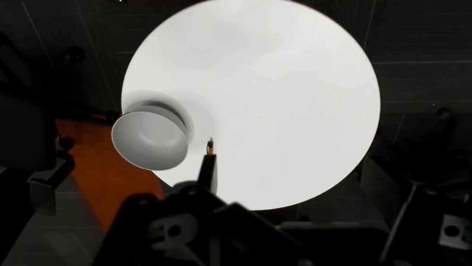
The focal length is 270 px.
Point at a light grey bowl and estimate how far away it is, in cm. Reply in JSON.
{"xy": [149, 130], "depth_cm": 66.0}
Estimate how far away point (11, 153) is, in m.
1.14
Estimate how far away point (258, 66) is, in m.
0.56
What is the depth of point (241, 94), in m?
0.60
